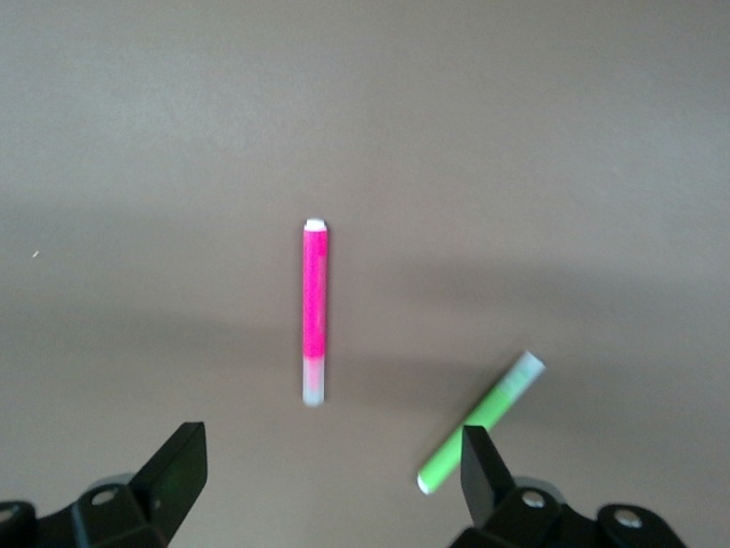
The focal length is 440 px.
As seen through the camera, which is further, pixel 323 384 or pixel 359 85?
pixel 323 384

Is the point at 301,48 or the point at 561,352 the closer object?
the point at 301,48

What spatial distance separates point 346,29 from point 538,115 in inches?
5.37

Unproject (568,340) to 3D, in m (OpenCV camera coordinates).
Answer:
(0.145, 0.047, 0.318)

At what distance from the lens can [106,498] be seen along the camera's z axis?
105 millimetres

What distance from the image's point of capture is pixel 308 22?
27.9 cm

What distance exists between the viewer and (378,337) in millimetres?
321

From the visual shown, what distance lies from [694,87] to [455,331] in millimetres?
221

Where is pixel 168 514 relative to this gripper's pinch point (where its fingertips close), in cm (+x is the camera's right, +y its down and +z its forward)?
(-4.4, 0.6, -4.4)

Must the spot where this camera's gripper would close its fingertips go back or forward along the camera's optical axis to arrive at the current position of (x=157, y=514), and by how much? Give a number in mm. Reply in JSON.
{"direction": "back", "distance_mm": 49}

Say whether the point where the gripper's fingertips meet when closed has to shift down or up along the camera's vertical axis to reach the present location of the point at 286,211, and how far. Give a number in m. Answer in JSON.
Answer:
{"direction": "up", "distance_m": 0.104}

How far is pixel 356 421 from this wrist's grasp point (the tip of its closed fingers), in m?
0.179

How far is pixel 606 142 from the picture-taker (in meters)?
0.289

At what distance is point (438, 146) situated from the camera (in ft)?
0.959

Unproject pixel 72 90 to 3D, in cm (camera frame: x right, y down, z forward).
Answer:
(-19.7, -12.3, 29.1)

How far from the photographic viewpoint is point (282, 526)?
0.356 meters

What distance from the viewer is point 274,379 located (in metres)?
0.330

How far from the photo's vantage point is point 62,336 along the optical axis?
1.075 feet

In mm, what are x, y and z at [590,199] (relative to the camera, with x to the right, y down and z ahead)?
(150, -52, 297)

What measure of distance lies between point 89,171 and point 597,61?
34.5cm

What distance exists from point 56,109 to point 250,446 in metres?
0.276

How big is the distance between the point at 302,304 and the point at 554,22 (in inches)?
9.71

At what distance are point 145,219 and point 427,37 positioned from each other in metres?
0.226

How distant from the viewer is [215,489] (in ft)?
1.150
